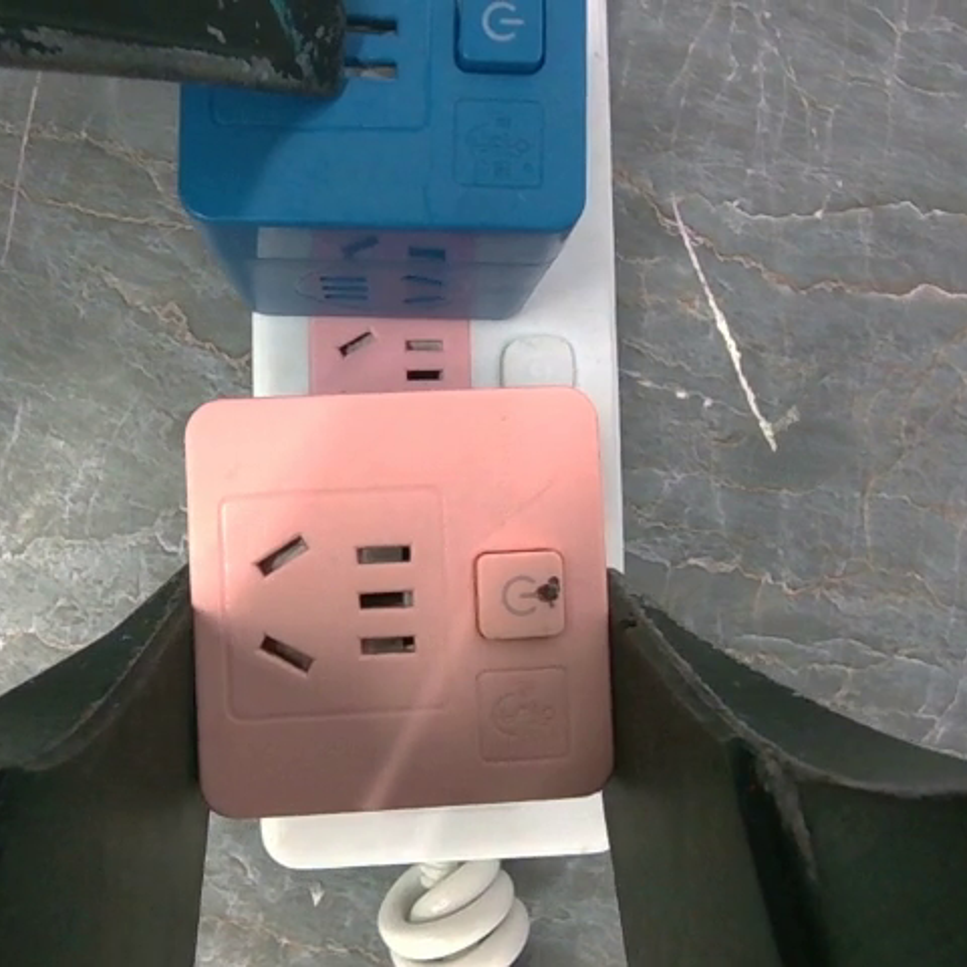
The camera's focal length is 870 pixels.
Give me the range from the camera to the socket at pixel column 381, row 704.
11.9 cm
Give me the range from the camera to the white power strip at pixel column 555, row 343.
18.4 cm
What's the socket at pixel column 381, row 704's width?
5.7 cm
